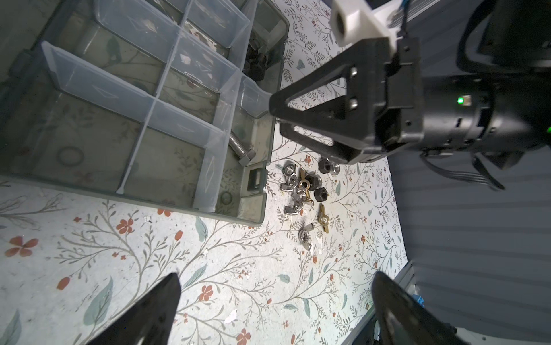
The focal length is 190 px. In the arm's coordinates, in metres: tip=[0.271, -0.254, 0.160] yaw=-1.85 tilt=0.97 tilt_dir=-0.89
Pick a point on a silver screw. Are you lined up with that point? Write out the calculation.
Silver screw: at (241, 149)
Going straight down, the gripper lands at: (182, 256)
Gap right in the picture ≈ 0.051 m
Gap up in the picture ≈ 0.117 m
Picture right, in the arm's axes = (cos(yaw), sin(yaw)) = (cos(-1.85), sin(-1.85)) = (-0.276, -0.961)
Picture up, in the arm's axes = (-sin(yaw), cos(yaw)) = (0.961, -0.276)
Move = gap right × picture right + gap up × picture up = 0.051 × (-0.276, -0.961) + 0.117 × (0.961, -0.276) = (0.098, -0.081) m
New position = tip + move = (0.271, -0.254) + (0.098, -0.081) = (0.369, -0.335) m
Distance to move = √(0.098² + (-0.081)²) = 0.127 m
Lined up (within 0.02 m)? 0.127 ≥ 0.02, so no
